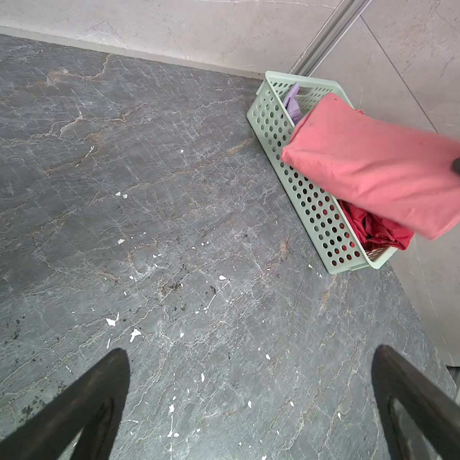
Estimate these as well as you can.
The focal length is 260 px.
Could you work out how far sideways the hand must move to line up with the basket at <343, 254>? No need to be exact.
right: 0.14 meters
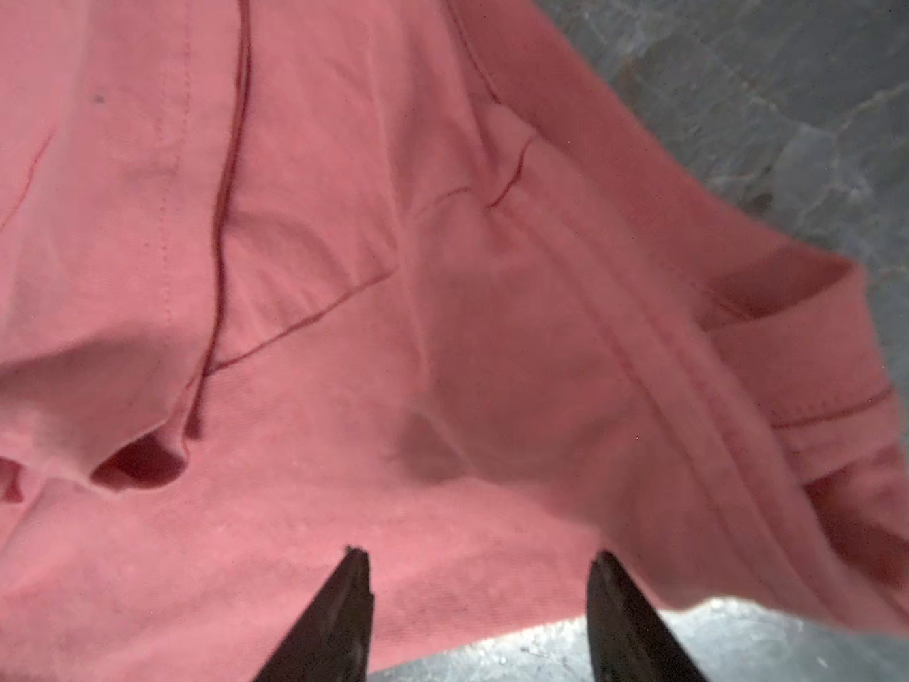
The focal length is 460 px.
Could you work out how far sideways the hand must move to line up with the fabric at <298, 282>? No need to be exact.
left: 0.05 meters
